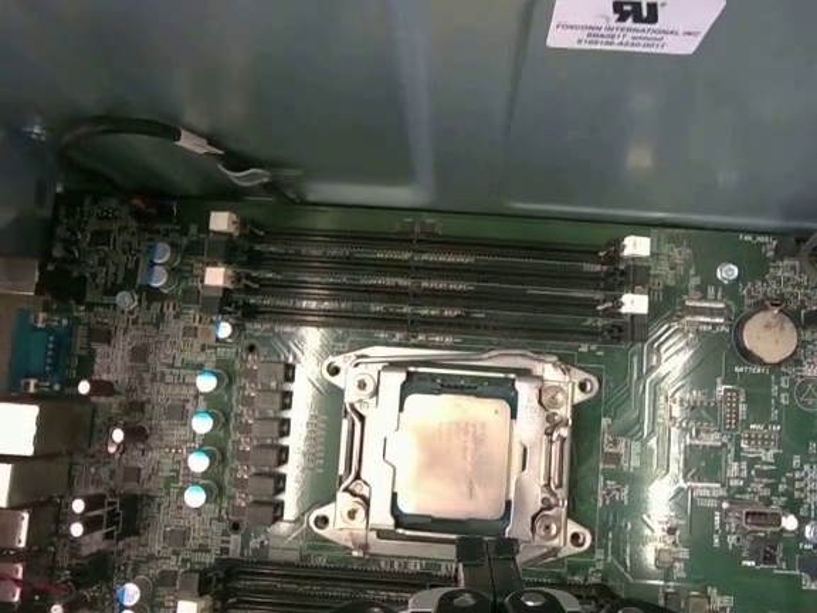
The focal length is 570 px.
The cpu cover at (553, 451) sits 20.1 centimetres from the camera.
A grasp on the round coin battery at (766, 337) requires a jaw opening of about 2.3 centimetres.
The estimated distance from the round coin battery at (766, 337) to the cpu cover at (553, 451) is 8.9 centimetres.
